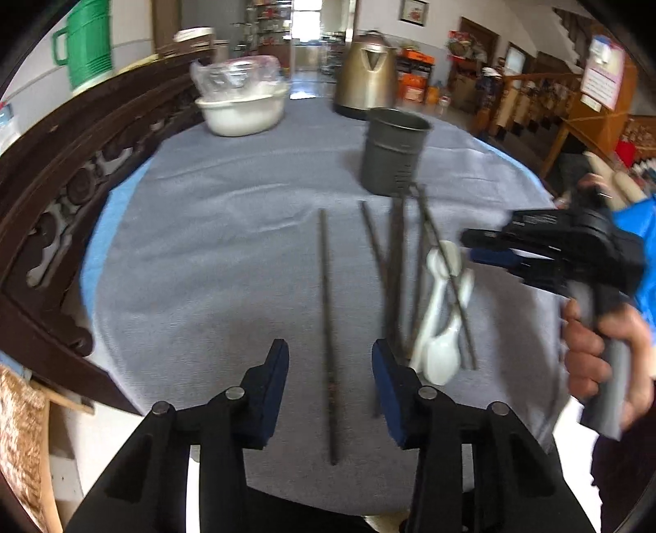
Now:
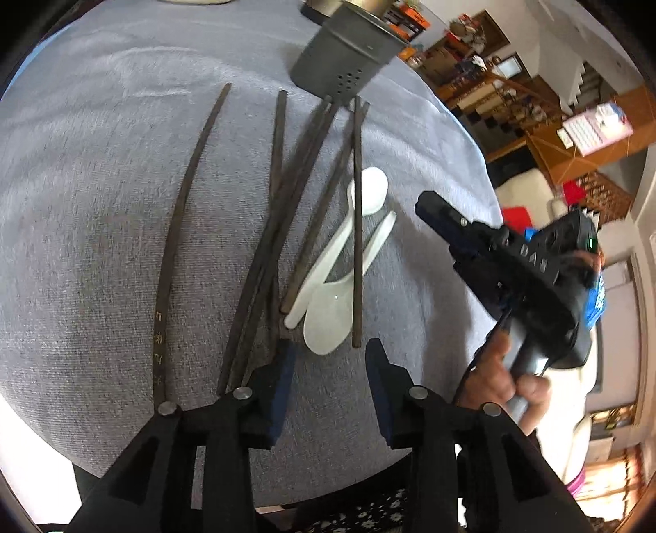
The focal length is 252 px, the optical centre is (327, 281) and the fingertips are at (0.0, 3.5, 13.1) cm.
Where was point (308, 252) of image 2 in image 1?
[418, 318]
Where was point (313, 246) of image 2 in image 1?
[418, 313]
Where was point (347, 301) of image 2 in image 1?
[452, 344]
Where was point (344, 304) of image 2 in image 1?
[450, 347]
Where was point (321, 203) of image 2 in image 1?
[417, 280]
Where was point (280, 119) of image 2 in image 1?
[369, 225]
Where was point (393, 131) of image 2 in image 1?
[452, 198]
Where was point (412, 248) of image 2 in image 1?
[496, 289]
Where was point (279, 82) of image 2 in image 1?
[356, 194]
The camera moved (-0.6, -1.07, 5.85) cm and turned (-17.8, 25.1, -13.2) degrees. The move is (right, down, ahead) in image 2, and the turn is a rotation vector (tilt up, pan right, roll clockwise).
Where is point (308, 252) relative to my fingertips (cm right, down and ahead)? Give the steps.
Match in image 1: (418, 318)
Lens distortion: small
With the camera's turn undone = (418, 318) rotated by (17.8, -25.1, 13.2) degrees = (303, 245)
Shift in y = 245 - 252 = -7 px, too small to triangulate
Estimated depth ≈ 12.3 cm
Right of the camera = (x - centre x) × depth / focal length = (308 - 327) × 12.3 / 252 = -0.9 cm
Down from the camera = (y - centre y) × depth / focal length = (252 - 281) × 12.3 / 252 = -1.4 cm
From the fingertips = (right, down, depth) - fingertips = (-0.9, -1.4, 12.3) - (0.0, 3.5, 13.1) = (-0.9, -4.9, -0.8) cm
If I closed now, would that point be between the fingertips? no
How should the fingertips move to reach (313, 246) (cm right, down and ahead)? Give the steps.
Match in image 1: (418, 313)
Lens distortion: small
With the camera's turn undone = (418, 313) rotated by (17.8, -25.1, 13.2) degrees = (304, 240)
Shift in x = 304 - 313 = -9 px, too small to triangulate
Estimated depth ≈ 12.6 cm
Right of the camera = (x - centre x) × depth / focal length = (313 - 327) × 12.6 / 252 = -0.7 cm
Down from the camera = (y - centre y) × depth / focal length = (246 - 281) × 12.6 / 252 = -1.8 cm
From the fingertips = (right, down, depth) - fingertips = (-0.7, -1.8, 12.6) - (0.0, 3.5, 13.1) = (-0.7, -5.3, -0.5) cm
If I closed now, would that point be between the fingertips? no
